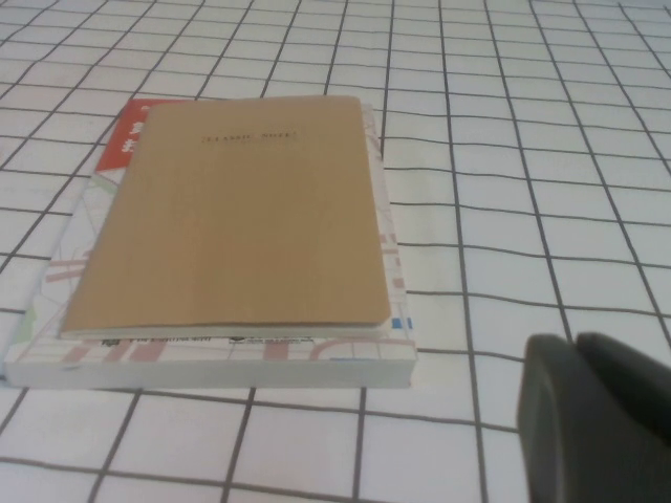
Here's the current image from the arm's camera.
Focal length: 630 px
Which is the far one, the brown notebook at (235, 209) or the surface at (238, 313)? The brown notebook at (235, 209)
Is the surface at (65, 266) more in the foreground than the surface at (590, 421)? True or false? False
Of the surface at (644, 43) and the surface at (215, 263), is the latter farther from the camera? True or false? False
The surface at (623, 294) — depth? 32.6 cm
I need to know if the surface at (230, 378) is closer than 45 cm to the camera. True or false? True
Tell me how far it is between the surface at (65, 266) and the surface at (623, 294). 27.8 cm
how far between the surface at (644, 43) and the brown notebook at (235, 209) 46.0 cm
